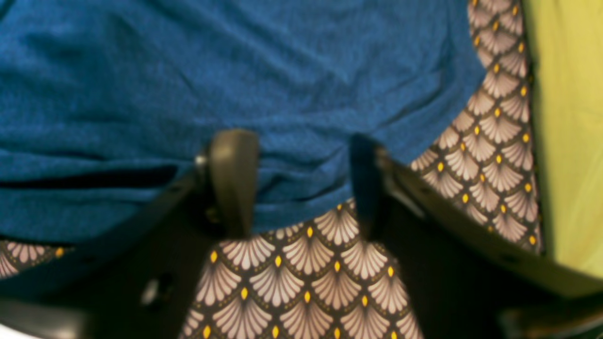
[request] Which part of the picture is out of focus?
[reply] The gripper fingers in front
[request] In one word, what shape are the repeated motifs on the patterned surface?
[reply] Fans
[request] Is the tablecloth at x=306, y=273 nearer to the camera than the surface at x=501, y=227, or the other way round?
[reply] The tablecloth at x=306, y=273.
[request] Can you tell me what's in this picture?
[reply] A wrinkled blue cloth lies on a dark surface with a light repeating pattern, with a yellow-green area along the right side and blurry dark gripper fingers in front.
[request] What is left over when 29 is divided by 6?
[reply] 5
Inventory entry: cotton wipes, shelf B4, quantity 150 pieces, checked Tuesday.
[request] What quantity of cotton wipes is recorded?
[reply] 150 pieces
